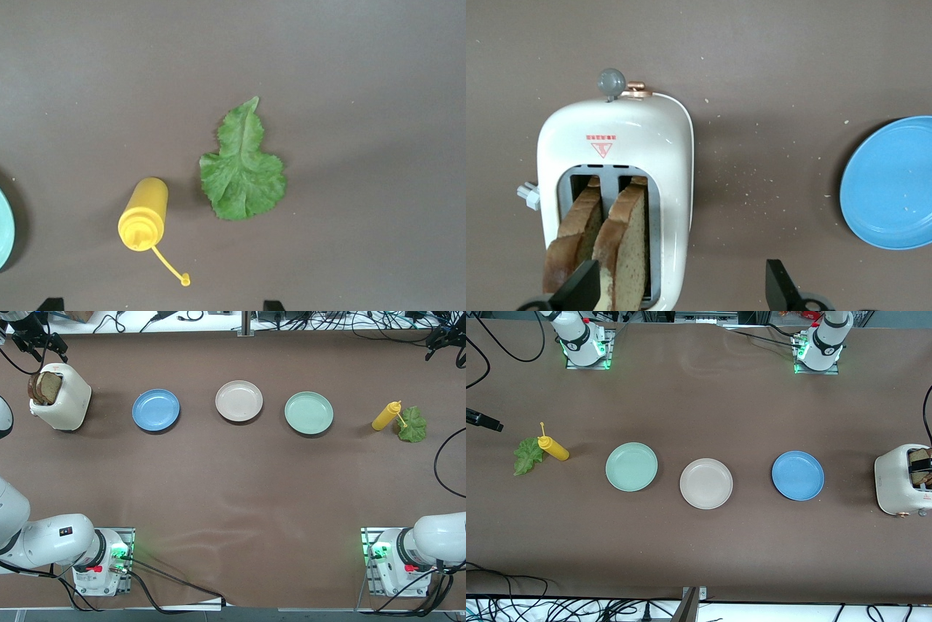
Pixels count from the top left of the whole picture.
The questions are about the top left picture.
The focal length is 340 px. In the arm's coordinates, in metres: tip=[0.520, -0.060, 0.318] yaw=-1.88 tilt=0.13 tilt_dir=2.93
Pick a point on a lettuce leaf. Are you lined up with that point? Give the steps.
Lettuce leaf: at (243, 167)
Where the gripper would land: (175, 171)
Gap right in the image ≈ 0.093 m
Gap up in the image ≈ 0.007 m
Image right, in the arm's axes = (cos(yaw), sin(yaw)) = (cos(-1.88), sin(-1.88)) = (-0.304, -0.953)
Image up, in the arm's axes = (-sin(yaw), cos(yaw)) = (0.953, -0.304)
Move = gap right · image right + gap up · image up = 0.093 · (-0.304, -0.953) + 0.007 · (0.953, -0.304) = (-0.022, -0.091) m
New position = tip + move = (0.520, -0.060) + (-0.022, -0.091) = (0.498, -0.151) m
Length of the move = √((-0.022)² + (-0.091)²) = 0.094 m
Lined up (within 0.02 m)? 0.094 ≥ 0.02, so no
